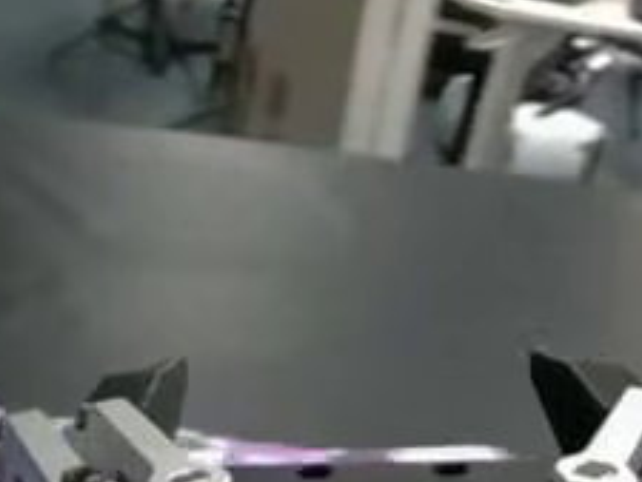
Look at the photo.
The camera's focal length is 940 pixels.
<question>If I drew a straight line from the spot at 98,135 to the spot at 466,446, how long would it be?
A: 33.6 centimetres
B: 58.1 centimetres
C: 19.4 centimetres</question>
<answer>A</answer>
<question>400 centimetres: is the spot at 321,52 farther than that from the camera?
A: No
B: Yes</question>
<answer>A</answer>
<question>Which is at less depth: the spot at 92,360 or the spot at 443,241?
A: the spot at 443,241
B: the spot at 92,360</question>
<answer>B</answer>
